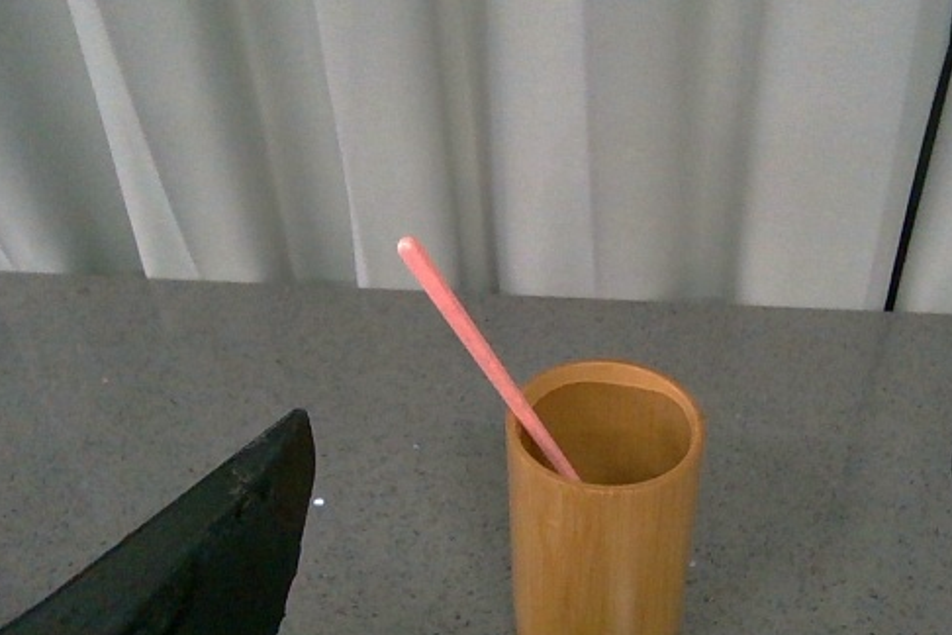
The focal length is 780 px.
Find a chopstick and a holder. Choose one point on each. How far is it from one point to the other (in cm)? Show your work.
Chopstick: at (486, 357), depth ≈ 30.8 cm
Holder: at (604, 555), depth ≈ 30.7 cm
Offset in the image plane ≈ 9.1 cm
Depth offset = 30.8 - 30.7 = 0.1 cm
Straight-line distance = √(offset in the image plane² + depth offset²) = √(9.1² + 0.1²) = 9.1 cm
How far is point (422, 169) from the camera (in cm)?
61.0
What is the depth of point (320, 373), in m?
0.568
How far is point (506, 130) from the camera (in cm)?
59.1
